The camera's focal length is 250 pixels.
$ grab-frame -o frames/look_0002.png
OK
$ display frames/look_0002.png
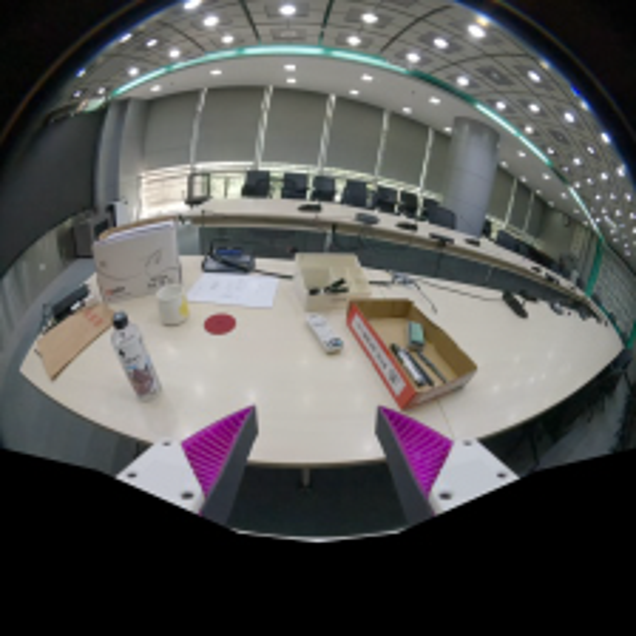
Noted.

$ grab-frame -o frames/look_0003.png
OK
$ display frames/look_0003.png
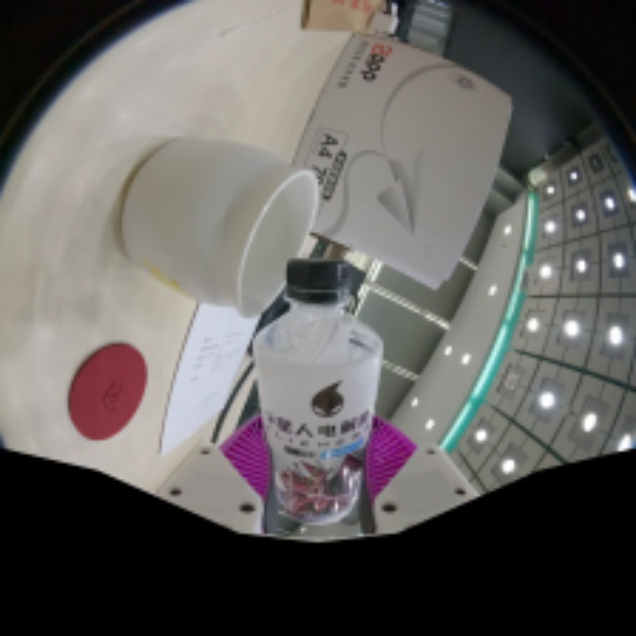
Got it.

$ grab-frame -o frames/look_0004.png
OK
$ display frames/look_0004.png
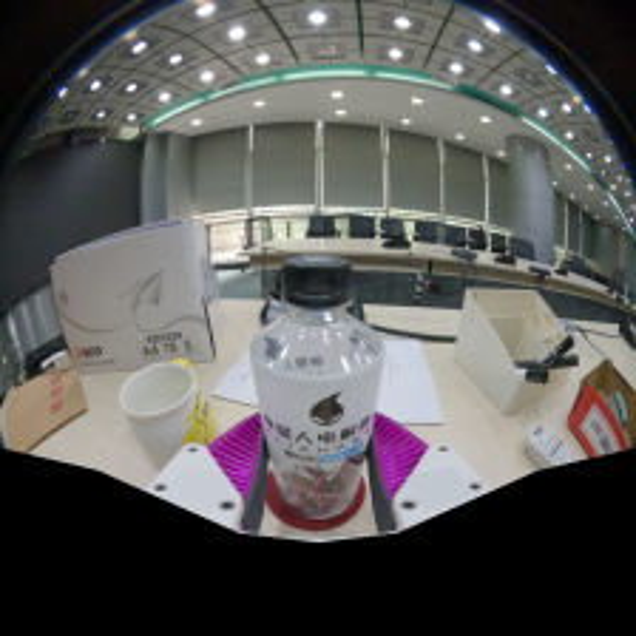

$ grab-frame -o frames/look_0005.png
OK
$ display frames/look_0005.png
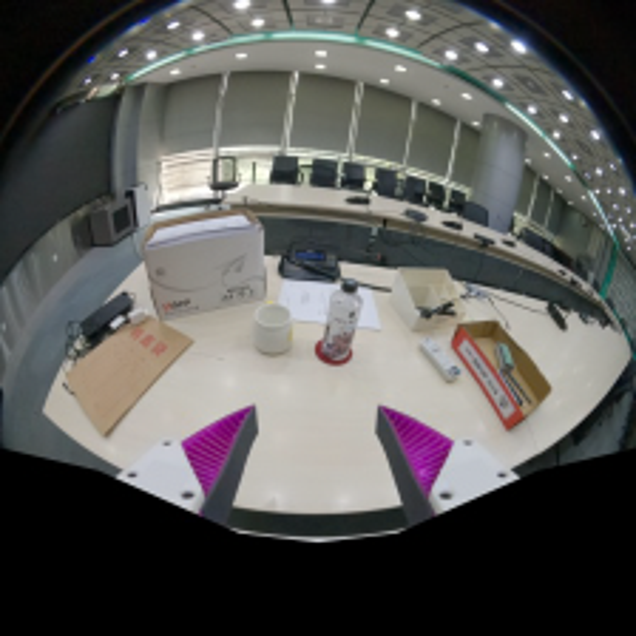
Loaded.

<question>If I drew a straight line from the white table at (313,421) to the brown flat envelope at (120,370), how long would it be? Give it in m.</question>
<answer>0.47</answer>
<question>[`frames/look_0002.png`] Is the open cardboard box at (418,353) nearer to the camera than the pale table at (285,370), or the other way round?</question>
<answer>pale table</answer>
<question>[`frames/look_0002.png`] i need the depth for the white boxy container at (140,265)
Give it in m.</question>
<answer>0.63</answer>
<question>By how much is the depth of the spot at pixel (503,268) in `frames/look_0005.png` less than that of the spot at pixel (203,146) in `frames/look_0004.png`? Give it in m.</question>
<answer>1.71</answer>
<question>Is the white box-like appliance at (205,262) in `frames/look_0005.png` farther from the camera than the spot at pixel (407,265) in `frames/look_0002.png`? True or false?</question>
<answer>False.</answer>
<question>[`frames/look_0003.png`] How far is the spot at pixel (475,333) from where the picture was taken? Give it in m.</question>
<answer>3.56</answer>
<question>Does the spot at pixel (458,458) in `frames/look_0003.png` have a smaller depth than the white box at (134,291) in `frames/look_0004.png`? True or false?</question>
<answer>False.</answer>
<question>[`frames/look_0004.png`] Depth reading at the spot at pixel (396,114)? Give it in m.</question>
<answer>3.18</answer>
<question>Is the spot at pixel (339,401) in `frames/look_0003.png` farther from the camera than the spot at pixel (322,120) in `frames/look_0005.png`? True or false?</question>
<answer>False.</answer>
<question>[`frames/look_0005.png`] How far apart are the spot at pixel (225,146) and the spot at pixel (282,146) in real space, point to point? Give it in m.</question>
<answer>1.17</answer>
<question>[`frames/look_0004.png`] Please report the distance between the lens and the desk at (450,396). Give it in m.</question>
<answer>0.29</answer>
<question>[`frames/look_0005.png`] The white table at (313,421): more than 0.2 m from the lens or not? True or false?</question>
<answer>True.</answer>
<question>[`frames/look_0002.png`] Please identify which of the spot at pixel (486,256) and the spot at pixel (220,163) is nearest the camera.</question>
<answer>spot at pixel (486,256)</answer>
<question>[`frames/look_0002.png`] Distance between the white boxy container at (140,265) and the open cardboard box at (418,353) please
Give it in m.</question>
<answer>0.89</answer>
